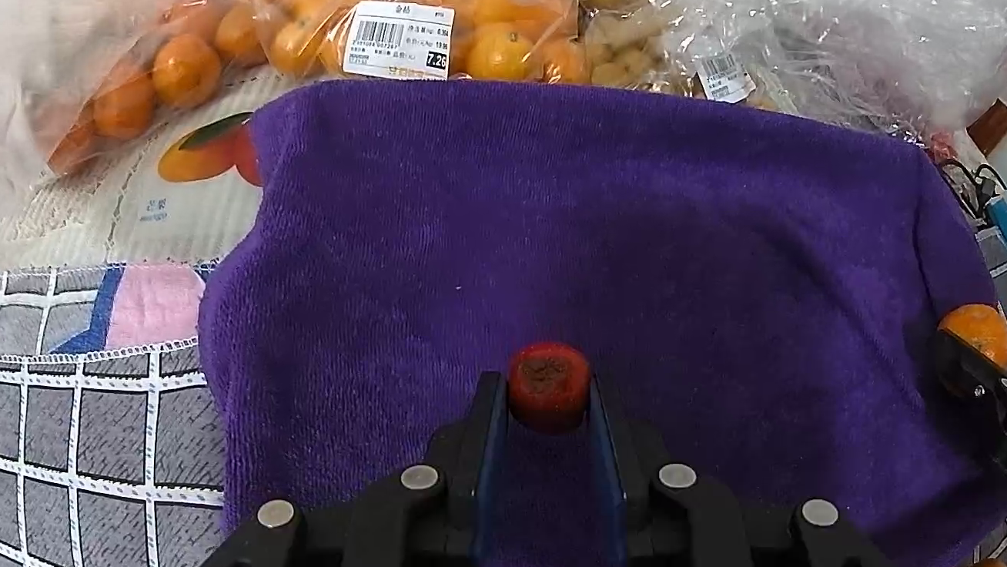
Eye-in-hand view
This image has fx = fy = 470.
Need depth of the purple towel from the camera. About 184 millimeters from the camera.
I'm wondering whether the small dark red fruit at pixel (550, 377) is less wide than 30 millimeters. Yep.
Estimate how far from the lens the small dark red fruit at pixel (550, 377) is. About 113 millimeters.
